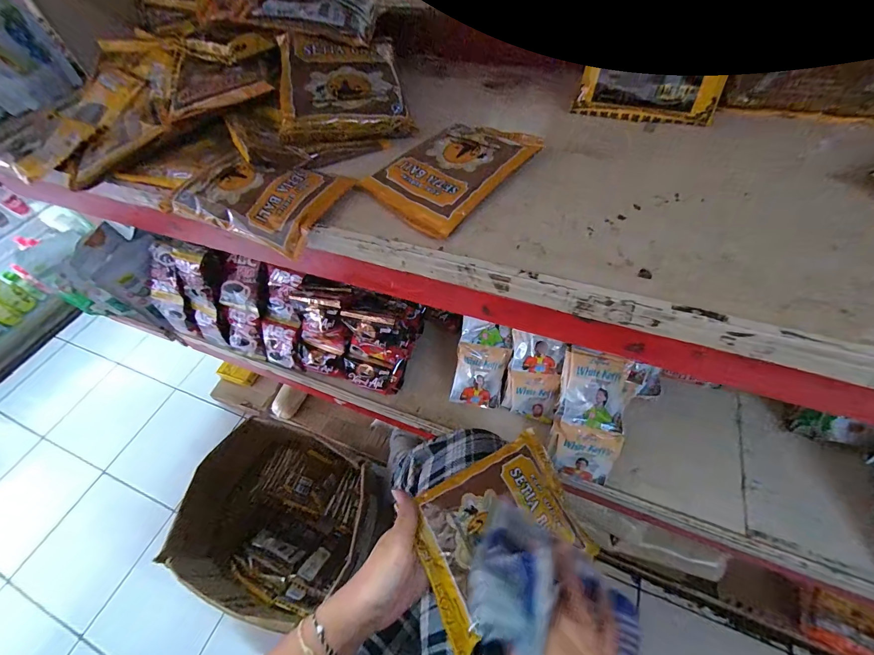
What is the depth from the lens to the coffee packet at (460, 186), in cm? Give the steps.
Edges: (420, 232), (525, 133)
True span across the view ≈ 13.3 cm
Span in the image = sqrt((525 - 420)^2 + (232 - 133)^2) = 144 px
Focal length ≈ 370 px
Depth = focal length * true span / span in the image = 370 * 13.3 / 144 = 34.2 cm
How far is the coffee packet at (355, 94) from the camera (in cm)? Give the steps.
Edges: (279, 89), (402, 90)
True span across the view ≈ 13.2 cm
Span in the image = sqrt((402 - 279)^2 + (90 - 89)^2) = 123 px
Depth = focal length * true span / span in the image = 370 * 13.2 / 123 = 39.7 cm
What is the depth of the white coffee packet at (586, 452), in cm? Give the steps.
Edges: (550, 441), (618, 457)
True span across the view ≈ 9.9 cm
Span in the image = sqrt((618 - 550)^2 + (457 - 441)^2) = 70 px
Depth = focal length * true span / span in the image = 370 * 9.9 / 70 = 52.3 cm
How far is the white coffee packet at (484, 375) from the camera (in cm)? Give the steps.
Edges: (485, 346), (474, 405)
True span across the view ≈ 9.8 cm
Span in the image = sqrt((485 - 474)^2 + (405 - 346)^2) = 60 px
Depth = focal length * true span / span in the image = 370 * 9.8 / 60 = 60.4 cm
